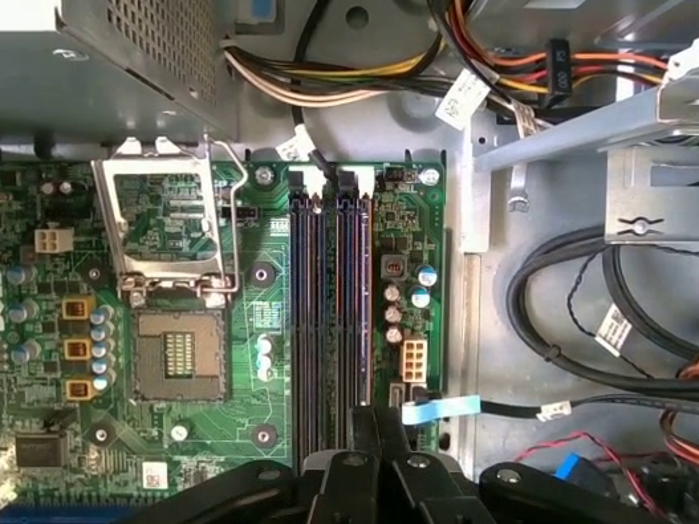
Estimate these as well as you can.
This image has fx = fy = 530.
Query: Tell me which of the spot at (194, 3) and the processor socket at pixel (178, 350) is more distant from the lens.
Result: the processor socket at pixel (178, 350)
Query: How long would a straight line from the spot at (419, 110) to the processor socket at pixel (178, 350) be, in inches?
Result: roughly 6.0 inches
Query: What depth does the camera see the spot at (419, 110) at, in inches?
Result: roughly 9.3 inches
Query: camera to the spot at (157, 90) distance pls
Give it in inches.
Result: roughly 5.2 inches
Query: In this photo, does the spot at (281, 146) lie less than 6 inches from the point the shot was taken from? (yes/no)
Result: no
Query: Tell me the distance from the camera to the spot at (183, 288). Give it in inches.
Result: roughly 9.0 inches
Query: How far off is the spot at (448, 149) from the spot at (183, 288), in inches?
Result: roughly 5.3 inches
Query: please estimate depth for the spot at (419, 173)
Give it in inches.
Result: roughly 9.0 inches
